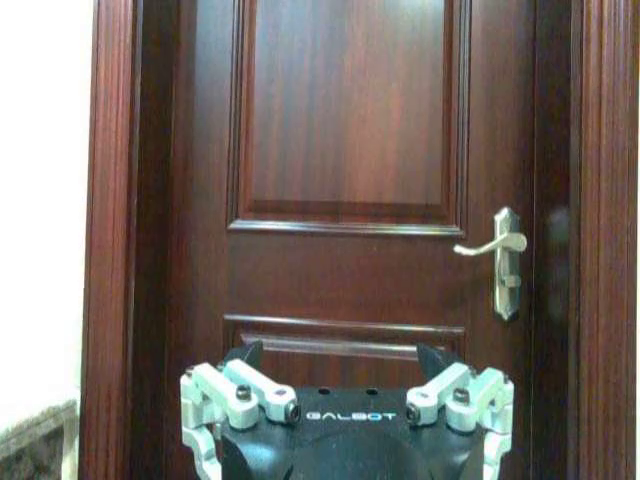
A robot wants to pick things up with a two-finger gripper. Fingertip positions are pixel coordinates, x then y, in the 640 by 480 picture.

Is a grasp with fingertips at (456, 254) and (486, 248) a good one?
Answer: No

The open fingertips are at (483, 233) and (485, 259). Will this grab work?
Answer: Yes

